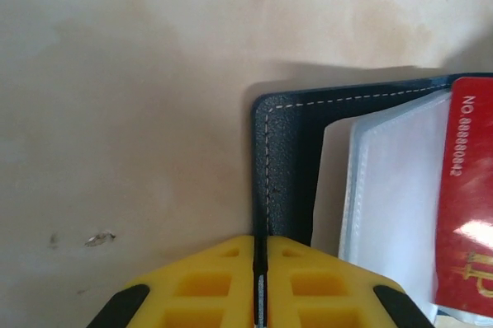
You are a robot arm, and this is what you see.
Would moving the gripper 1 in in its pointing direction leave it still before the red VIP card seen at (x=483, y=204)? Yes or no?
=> No
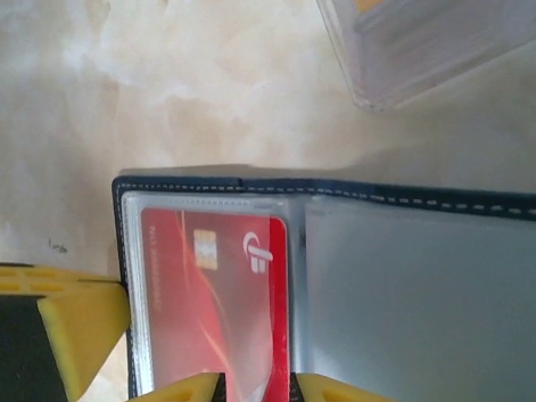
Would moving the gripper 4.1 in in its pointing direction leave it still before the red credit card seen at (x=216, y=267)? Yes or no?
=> No
